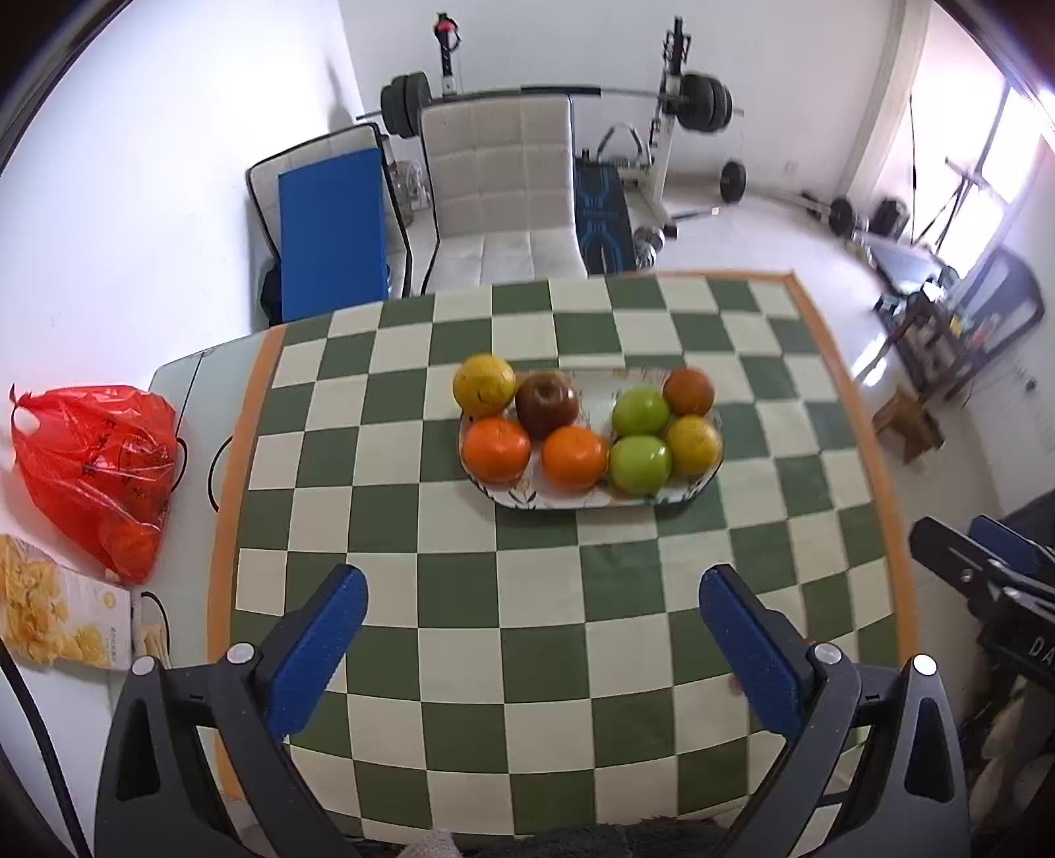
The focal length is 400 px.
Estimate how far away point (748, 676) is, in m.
0.074
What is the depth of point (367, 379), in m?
0.470
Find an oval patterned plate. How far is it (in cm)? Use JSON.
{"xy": [529, 500], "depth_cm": 37.8}
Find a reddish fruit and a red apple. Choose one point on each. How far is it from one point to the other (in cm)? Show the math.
Reddish fruit: pixel (688, 391), depth ≈ 37.3 cm
Red apple: pixel (546, 405), depth ≈ 37.4 cm
Gap in the image plane ≈ 14.1 cm
Depth gap = 37.4 − 37.3 = 0.1 cm
Distance = √(gap in the image plane² + depth gap²) = √(14.1² + 0.1²) = 14.1 cm
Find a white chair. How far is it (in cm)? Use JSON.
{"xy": [502, 192], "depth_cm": 94.0}
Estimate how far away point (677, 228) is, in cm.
170.1
